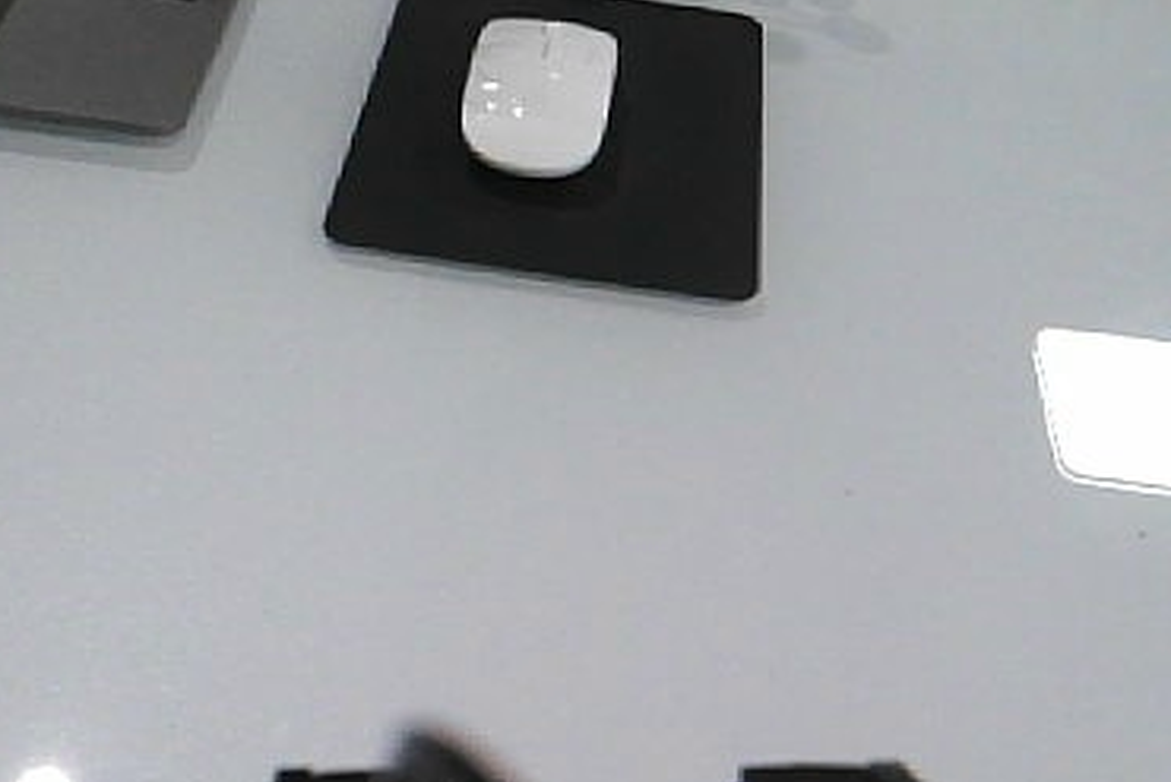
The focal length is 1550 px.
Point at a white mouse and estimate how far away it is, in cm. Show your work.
Position in the image: (542, 74)
Edge pixels: (467, 86), (608, 110)
Size in the image = sqrt((608 - 467)**2 + (110 - 86)**2) = 143 px
Physical size ~ 5.6 cm
Distance from the camera = focal length * physical size / size in the image = 1550 * 5.6 / 143 = 60.7 cm
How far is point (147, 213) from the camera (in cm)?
57.5
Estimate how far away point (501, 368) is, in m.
0.54
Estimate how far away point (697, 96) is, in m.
0.67
